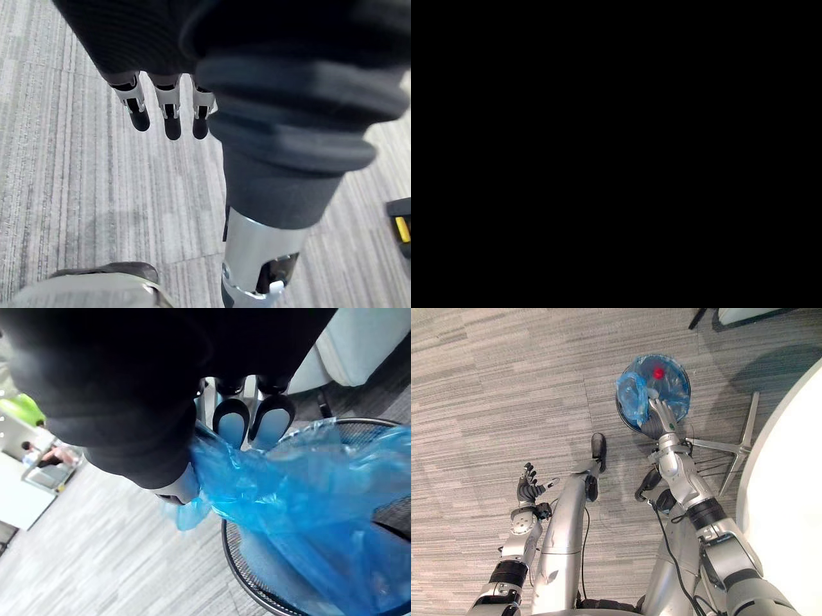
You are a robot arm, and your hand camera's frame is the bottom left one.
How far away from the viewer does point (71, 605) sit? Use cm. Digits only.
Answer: 102.8
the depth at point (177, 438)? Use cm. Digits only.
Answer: 6.8
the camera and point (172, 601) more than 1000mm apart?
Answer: nope
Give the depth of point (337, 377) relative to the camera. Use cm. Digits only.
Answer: 39.5
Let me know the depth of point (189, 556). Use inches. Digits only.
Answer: 25.7
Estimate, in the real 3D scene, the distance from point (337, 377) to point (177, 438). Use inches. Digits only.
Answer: 18.6
